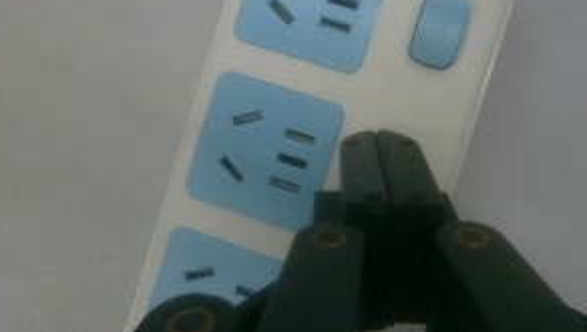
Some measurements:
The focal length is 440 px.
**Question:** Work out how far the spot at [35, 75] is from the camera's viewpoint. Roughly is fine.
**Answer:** 16cm

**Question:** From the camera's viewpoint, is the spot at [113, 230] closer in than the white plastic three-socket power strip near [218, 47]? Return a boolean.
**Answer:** false

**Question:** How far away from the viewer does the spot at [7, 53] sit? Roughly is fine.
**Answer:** 16cm

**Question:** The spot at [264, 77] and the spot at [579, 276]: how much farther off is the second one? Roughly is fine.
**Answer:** 2cm

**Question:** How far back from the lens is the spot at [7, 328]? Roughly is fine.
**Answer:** 17cm

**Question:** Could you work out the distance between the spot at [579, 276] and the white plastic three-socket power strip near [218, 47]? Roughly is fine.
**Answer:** 13cm

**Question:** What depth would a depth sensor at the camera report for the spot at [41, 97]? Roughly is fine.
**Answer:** 16cm

